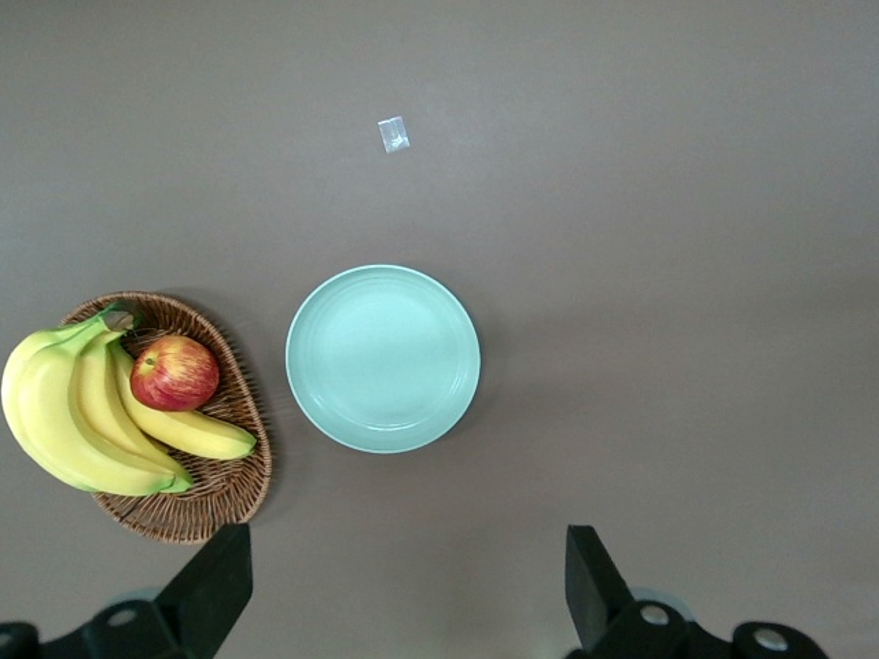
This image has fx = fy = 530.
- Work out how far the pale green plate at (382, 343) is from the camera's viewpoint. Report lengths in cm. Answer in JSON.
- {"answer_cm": 56.0}
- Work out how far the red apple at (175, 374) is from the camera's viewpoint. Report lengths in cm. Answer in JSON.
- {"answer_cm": 49.0}
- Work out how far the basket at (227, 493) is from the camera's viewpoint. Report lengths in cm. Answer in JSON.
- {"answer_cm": 58.6}
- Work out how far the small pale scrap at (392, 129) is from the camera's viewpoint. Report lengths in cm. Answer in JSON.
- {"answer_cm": 52.0}
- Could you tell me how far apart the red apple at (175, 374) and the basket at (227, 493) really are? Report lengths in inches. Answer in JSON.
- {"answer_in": 6.7}
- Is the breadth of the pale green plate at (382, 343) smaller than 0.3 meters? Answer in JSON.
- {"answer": true}
